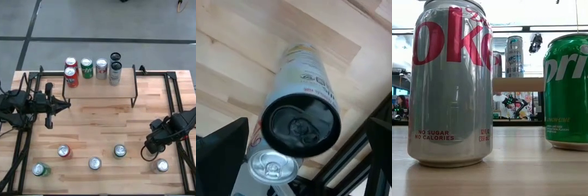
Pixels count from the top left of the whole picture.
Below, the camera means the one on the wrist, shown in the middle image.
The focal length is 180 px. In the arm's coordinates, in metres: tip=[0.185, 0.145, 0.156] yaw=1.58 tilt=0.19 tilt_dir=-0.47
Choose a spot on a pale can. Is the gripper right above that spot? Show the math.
Pale can: at (296, 81)
Where the gripper would land: (312, 115)
Gap right in the picture ≈ -0.012 m
Gap up in the picture ≈ 0.018 m
Picture right, in the arm's axes = (cos(yaw), sin(yaw)) = (cos(1.58), sin(1.58)) = (-0.009, 1.000)
Picture up, in the arm's axes = (-sin(yaw), cos(yaw)) = (-1.000, -0.009)
Move = gap right × picture right + gap up × picture up = -0.012 × (-0.009, 1.000) + 0.018 × (-1.000, -0.009) = (-0.018, -0.012) m
Goal = tip + move = (0.185, 0.145) + (-0.018, -0.012) = (0.167, 0.133) m
Distance to move = √((-0.018)² + (-0.012)²) = 0.022 m
Lined up (within 0.02 m)? 0.022 ≥ 0.02, so no
